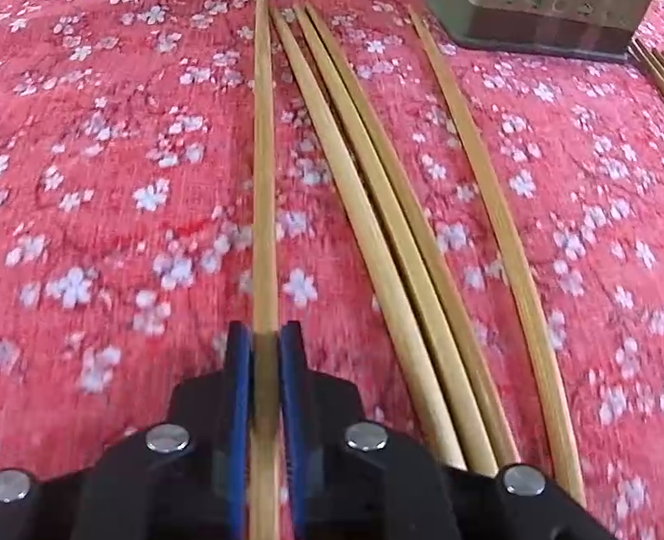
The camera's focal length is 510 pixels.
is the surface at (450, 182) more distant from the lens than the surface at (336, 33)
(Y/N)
N
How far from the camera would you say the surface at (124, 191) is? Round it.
The surface at (124, 191) sits about 6in away.
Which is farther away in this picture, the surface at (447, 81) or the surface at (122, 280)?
The surface at (447, 81) is the farther one.
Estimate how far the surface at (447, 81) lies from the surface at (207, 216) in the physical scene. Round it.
I'd say 5in.
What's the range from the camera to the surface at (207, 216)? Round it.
Around 6in.
